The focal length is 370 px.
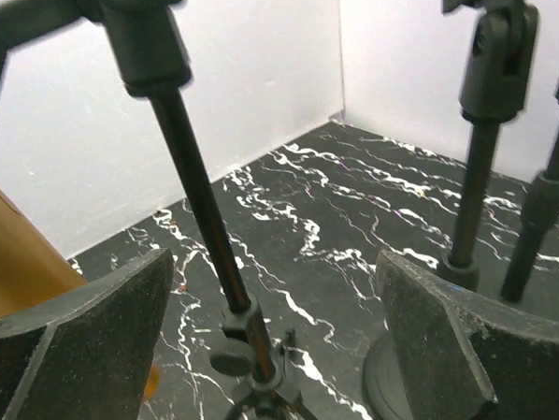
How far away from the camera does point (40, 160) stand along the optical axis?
1.436 ft

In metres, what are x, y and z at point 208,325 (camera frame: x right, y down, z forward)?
(-0.073, 0.120, 0.376)

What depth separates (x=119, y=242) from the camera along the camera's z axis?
1.675 ft

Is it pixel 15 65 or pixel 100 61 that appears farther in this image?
pixel 100 61

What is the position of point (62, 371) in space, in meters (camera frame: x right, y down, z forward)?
(-0.044, 0.033, 0.073)

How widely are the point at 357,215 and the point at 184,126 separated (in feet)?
1.268

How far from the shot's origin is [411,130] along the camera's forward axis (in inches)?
24.58

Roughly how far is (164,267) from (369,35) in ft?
1.961

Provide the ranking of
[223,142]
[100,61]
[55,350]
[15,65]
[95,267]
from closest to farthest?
[55,350] < [15,65] < [100,61] < [95,267] < [223,142]

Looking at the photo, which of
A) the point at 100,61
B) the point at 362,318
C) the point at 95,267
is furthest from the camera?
the point at 95,267

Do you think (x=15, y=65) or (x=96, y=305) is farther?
(x=15, y=65)

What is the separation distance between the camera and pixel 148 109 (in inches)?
19.67

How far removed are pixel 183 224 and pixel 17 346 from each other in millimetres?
472

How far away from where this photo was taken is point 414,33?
1.785 ft

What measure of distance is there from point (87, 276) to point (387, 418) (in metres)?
0.385

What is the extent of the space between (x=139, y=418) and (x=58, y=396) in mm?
287

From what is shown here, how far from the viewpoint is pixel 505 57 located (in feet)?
0.426

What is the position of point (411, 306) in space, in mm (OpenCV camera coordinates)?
(41, 30, 112)

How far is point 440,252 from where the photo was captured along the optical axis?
0.408 m

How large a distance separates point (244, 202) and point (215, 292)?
0.551 ft

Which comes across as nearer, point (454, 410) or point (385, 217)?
point (454, 410)

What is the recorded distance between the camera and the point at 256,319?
7.15 inches

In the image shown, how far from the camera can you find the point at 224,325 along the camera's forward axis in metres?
0.174
